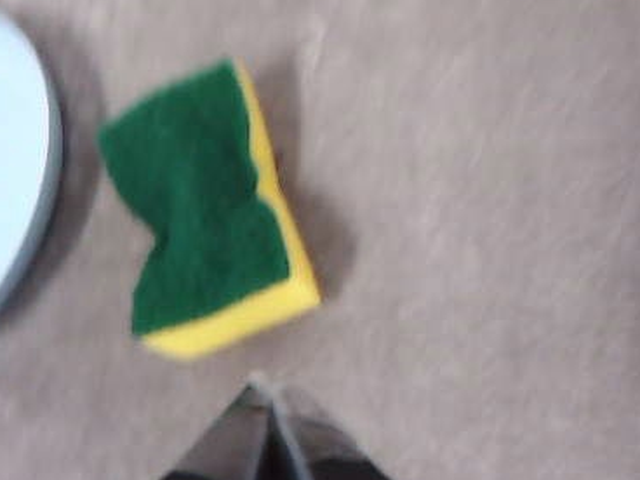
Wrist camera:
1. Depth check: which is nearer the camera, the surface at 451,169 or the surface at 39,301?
the surface at 451,169
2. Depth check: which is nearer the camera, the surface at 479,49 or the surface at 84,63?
the surface at 479,49
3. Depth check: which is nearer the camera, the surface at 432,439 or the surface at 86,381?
the surface at 432,439
